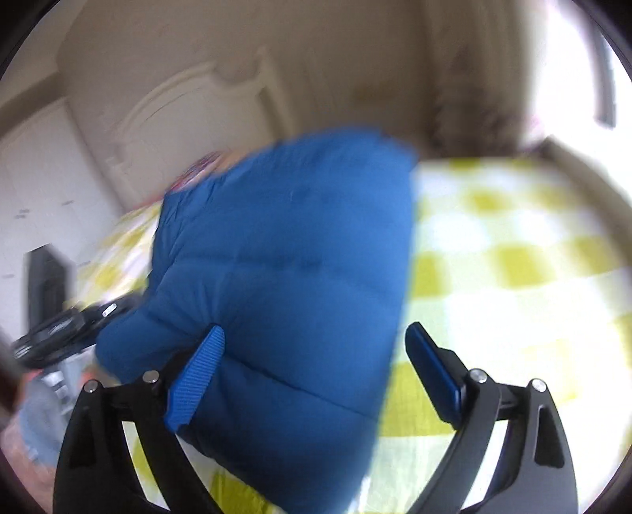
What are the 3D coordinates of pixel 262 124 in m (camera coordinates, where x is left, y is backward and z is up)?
(0.251, -1.002, 0.639)

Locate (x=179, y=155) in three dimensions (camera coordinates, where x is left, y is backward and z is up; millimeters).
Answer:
(800, -1178, 617)

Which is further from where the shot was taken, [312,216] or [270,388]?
[312,216]

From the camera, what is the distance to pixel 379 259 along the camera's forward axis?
145 millimetres

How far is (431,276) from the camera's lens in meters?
0.228

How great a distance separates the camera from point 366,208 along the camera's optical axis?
0.564 feet

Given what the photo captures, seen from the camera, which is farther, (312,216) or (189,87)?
(189,87)

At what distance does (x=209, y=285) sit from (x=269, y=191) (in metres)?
0.100

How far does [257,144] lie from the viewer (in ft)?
3.541

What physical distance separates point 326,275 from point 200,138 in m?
1.318

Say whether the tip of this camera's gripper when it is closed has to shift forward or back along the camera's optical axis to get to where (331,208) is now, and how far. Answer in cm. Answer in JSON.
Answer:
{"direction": "forward", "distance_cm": 3.8}

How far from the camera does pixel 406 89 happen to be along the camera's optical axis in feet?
2.546

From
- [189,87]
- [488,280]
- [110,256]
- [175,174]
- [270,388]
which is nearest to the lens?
[270,388]

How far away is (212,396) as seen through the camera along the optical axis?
0.335 feet

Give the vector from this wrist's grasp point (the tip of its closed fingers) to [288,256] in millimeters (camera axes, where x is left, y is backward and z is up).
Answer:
(17, -18, 39)

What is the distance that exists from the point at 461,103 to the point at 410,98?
1.101 feet

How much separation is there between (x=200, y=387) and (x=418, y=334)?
95 millimetres

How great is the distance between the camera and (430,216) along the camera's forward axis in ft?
0.965

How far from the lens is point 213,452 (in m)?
0.084

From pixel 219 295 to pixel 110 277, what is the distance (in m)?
0.481

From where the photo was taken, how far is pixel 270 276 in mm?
141

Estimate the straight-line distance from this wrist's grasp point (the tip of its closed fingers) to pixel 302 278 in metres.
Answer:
0.028

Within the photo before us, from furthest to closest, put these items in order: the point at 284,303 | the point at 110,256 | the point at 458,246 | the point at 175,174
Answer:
the point at 175,174 → the point at 110,256 → the point at 458,246 → the point at 284,303

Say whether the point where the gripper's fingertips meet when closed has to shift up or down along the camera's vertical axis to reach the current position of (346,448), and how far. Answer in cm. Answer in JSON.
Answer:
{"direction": "down", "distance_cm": 4.7}

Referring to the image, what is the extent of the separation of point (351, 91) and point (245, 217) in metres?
0.963

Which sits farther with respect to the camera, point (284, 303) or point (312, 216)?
point (312, 216)

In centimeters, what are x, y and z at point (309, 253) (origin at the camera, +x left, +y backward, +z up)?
(0.3, -14.4, 0.4)
